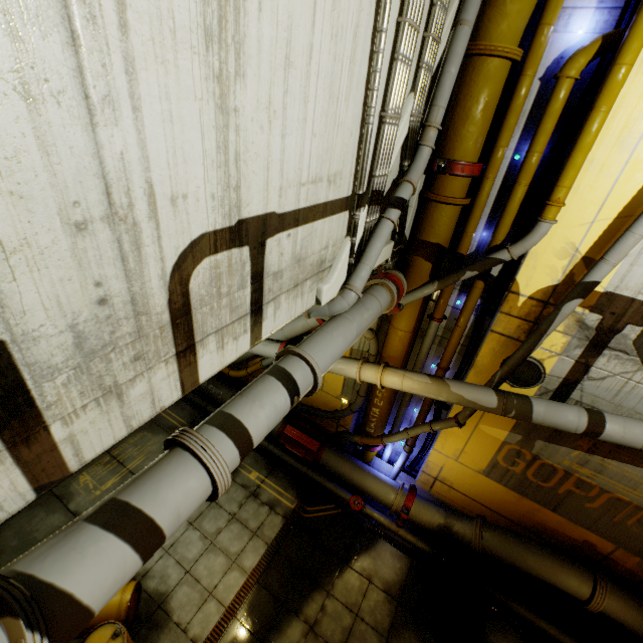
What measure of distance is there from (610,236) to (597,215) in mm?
410

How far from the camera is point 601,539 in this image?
7.52 meters

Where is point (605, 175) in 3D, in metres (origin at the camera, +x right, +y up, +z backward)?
(4.40, 2.27, -4.99)

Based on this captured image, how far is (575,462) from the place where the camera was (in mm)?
7090

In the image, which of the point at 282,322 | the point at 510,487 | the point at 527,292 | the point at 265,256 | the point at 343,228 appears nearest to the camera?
the point at 265,256

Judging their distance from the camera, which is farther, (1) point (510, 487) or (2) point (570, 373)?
(1) point (510, 487)

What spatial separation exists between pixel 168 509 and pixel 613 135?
23.6 feet

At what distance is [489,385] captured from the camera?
6.93m

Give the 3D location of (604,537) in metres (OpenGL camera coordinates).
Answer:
(6.56, -5.00, -7.46)

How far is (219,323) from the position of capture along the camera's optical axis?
279cm

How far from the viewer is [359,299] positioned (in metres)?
4.98

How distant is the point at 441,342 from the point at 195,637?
27.5 feet

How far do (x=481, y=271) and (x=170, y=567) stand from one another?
379 inches

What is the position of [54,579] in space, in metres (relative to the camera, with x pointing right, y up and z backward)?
(-1.29, -1.24, -1.55)

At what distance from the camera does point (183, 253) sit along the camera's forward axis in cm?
219

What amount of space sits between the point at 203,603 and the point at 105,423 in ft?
24.9

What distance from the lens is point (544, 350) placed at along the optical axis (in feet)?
21.2

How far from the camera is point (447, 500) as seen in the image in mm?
9516

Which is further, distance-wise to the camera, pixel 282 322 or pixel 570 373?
pixel 570 373

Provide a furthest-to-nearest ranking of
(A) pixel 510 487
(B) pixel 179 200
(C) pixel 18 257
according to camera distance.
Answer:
(A) pixel 510 487 > (B) pixel 179 200 > (C) pixel 18 257

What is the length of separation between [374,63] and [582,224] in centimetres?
449

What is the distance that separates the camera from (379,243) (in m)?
4.63

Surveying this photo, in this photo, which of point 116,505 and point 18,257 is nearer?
point 18,257
